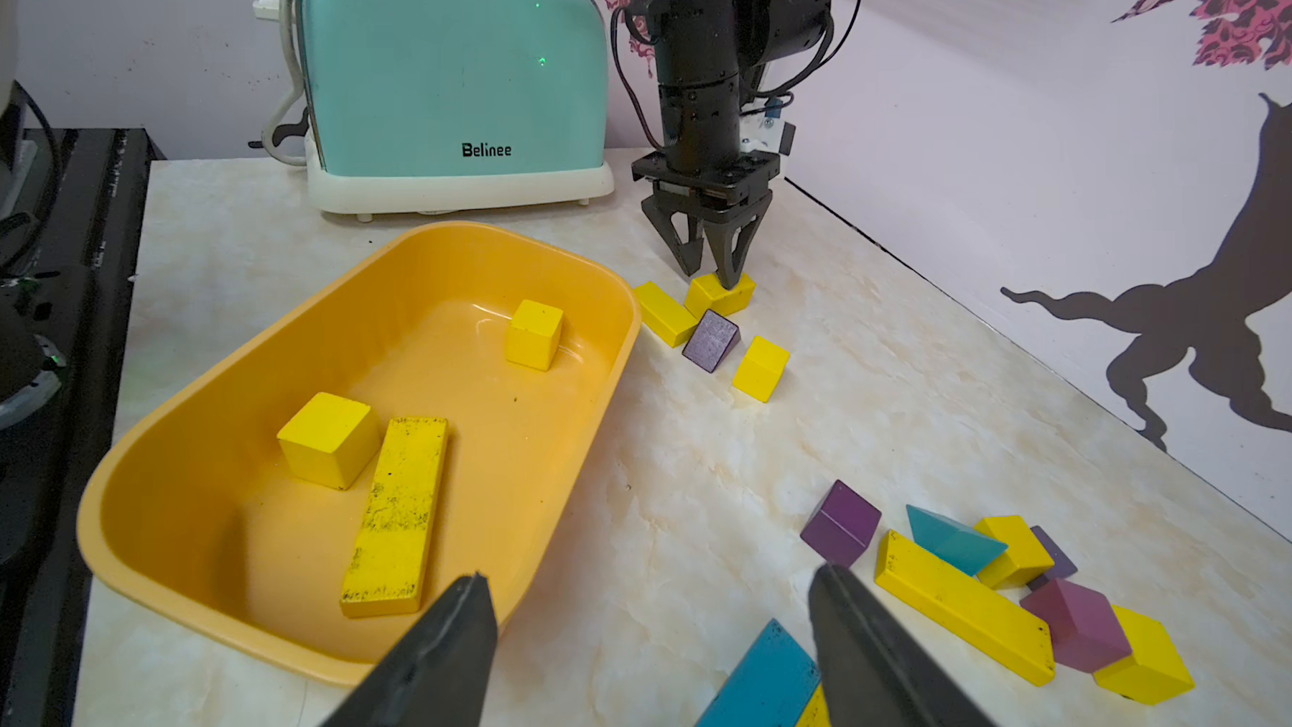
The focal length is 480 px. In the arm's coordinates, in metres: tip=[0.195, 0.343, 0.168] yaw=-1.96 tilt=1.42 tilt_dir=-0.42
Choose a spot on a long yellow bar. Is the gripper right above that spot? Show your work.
Long yellow bar: at (965, 608)
Spot straight below the gripper: below the image
Offset right in the image ≈ 0.205 m
Offset up in the image ≈ 0.085 m
Image right, in the arm's axes = (cos(yaw), sin(yaw)) = (cos(-1.96), sin(-1.96)) = (-0.379, -0.925)
Image up, in the arm's axes = (-sin(yaw), cos(yaw)) = (0.925, -0.379)
Move = offset right × image right + offset up × image up = 0.205 × (-0.379, -0.925) + 0.085 × (0.925, -0.379) = (0.001, -0.222) m
Target = tip + move = (0.195, 0.343) + (0.001, -0.222) = (0.196, 0.121) m
Distance to move = √(0.001² + (-0.222)²) = 0.222 m
Lined up (within 0.02 m)? 0.222 ≥ 0.02, so no
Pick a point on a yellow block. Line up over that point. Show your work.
Yellow block: at (721, 295)
Spot straight below the gripper: below the image
Offset right in the image ≈ 0.079 m
Offset up in the image ≈ 0.296 m
Image right, in the arm's axes = (cos(yaw), sin(yaw)) = (cos(-1.96), sin(-1.96)) = (-0.379, -0.925)
Image up, in the arm's axes = (-sin(yaw), cos(yaw)) = (0.925, -0.379)
Move = offset right × image right + offset up × image up = 0.079 × (-0.379, -0.925) + 0.296 × (0.925, -0.379) = (0.244, -0.185) m
Target = tip + move = (0.195, 0.343) + (0.244, -0.185) = (0.439, 0.158) m
Distance to move = √(0.244² + (-0.185)²) = 0.306 m
Lined up before the move (within 0.02 m)? 0.306 ≥ 0.02, so no
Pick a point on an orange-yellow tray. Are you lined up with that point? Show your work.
Orange-yellow tray: at (268, 377)
Spot straight below the gripper: below the image
Offset right in the image ≈ -0.170 m
Offset up in the image ≈ 0.125 m
Image right, in the arm's axes = (cos(yaw), sin(yaw)) = (cos(-1.96), sin(-1.96)) = (-0.379, -0.925)
Image up, in the arm's axes = (-sin(yaw), cos(yaw)) = (0.925, -0.379)
Move = offset right × image right + offset up × image up = -0.170 × (-0.379, -0.925) + 0.125 × (0.925, -0.379) = (0.180, 0.110) m
Target = tip + move = (0.195, 0.343) + (0.180, 0.110) = (0.375, 0.453) m
Distance to move = √(0.180² + 0.110²) = 0.211 m
Lined up (within 0.02 m)? 0.211 ≥ 0.02, so no
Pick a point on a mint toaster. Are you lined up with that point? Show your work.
Mint toaster: at (459, 65)
Spot straight below the gripper: below the image
Offset right in the image ≈ -0.161 m
Offset up in the image ≈ 0.377 m
Image right, in the arm's axes = (cos(yaw), sin(yaw)) = (cos(-1.96), sin(-1.96)) = (-0.379, -0.925)
Image up, in the arm's axes = (-sin(yaw), cos(yaw)) = (0.925, -0.379)
Move = offset right × image right + offset up × image up = -0.161 × (-0.379, -0.925) + 0.377 × (0.925, -0.379) = (0.410, 0.006) m
Target = tip + move = (0.195, 0.343) + (0.410, 0.006) = (0.605, 0.349) m
Distance to move = √(0.410² + 0.006²) = 0.410 m
Lined up (within 0.02 m)? 0.410 ≥ 0.02, so no
